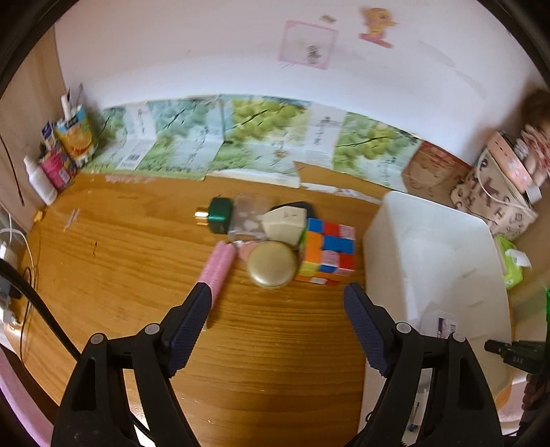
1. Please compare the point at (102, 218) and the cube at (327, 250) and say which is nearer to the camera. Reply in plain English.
the cube at (327, 250)
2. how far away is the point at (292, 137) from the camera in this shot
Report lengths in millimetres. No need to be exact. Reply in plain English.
361 millimetres.
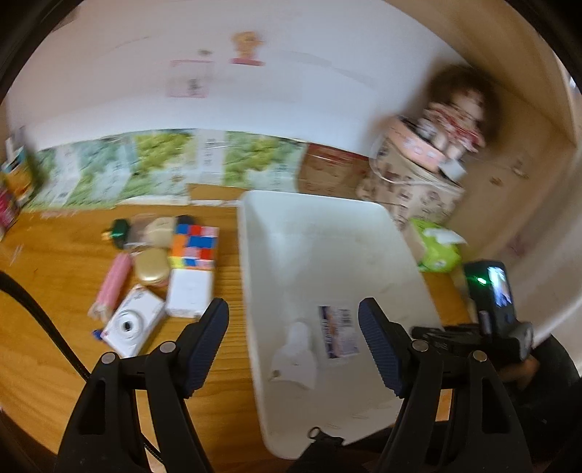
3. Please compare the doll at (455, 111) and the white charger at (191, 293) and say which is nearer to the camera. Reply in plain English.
the white charger
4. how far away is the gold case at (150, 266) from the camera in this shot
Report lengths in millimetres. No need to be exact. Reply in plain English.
246 millimetres.
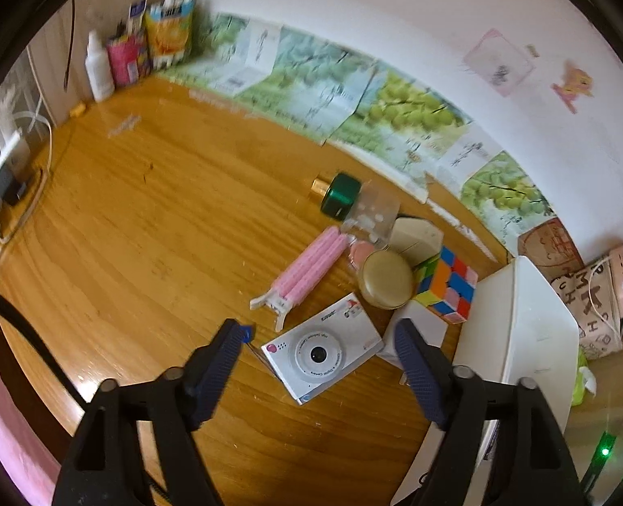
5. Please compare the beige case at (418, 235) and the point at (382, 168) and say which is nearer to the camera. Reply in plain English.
the beige case at (418, 235)
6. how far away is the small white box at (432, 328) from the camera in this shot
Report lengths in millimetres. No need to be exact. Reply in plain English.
203 millimetres.
